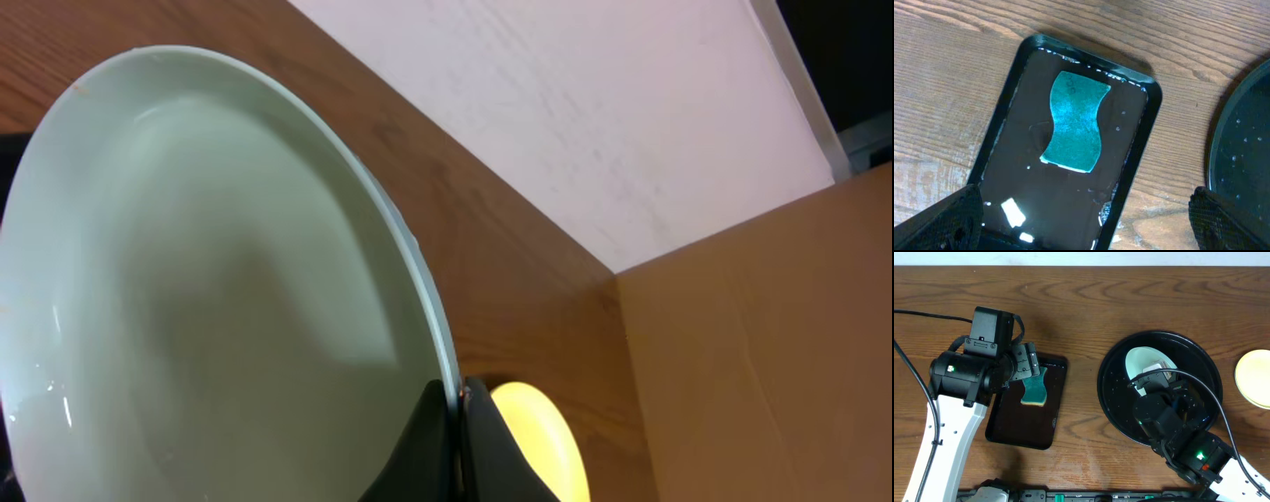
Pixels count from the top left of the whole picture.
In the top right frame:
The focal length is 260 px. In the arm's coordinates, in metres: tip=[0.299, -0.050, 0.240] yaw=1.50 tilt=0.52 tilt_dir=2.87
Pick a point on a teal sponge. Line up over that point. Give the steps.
Teal sponge: pixel (1076, 121)
Spot straight below the gripper: (1065, 146)
Gap right in the picture ~ 0.013 m
Gap up in the picture ~ 0.031 m
Picture right, in the arm's axes = (cos(yaw), sin(yaw)) = (cos(1.50), sin(1.50)) = (0.071, 0.997)
Picture up, in the arm's axes = (-sin(yaw), cos(yaw)) = (-0.997, 0.071)
Move = gap right * picture right + gap up * picture up = 0.013 * (0.071, 0.997) + 0.031 * (-0.997, 0.071) = (-0.030, 0.015) m
New position = tip + move = (0.299, -0.050) + (-0.030, 0.015) = (0.269, -0.035) m
Length of the move = sqrt((-0.030)**2 + 0.015**2) = 0.034 m
Lined up before the move (within 0.02 m)? 0.034 >= 0.02, so no
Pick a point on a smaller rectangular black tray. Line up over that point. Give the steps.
Smaller rectangular black tray: pixel (1003, 126)
Spot straight below the gripper: (1065, 146)
Gap right in the picture ~ -0.081 m
Gap up in the picture ~ 0.023 m
Picture right, in the arm's axes = (cos(yaw), sin(yaw)) = (cos(1.50), sin(1.50)) = (0.071, 0.997)
Picture up, in the arm's axes = (-sin(yaw), cos(yaw)) = (-0.997, 0.071)
Move = gap right * picture right + gap up * picture up = -0.081 * (0.071, 0.997) + 0.023 * (-0.997, 0.071) = (-0.029, -0.079) m
New position = tip + move = (0.299, -0.050) + (-0.029, -0.079) = (0.270, -0.129) m
Length of the move = sqrt((-0.029)**2 + (-0.079)**2) = 0.084 m
Lined up before the move (within 0.02 m)? 0.084 >= 0.02, so no
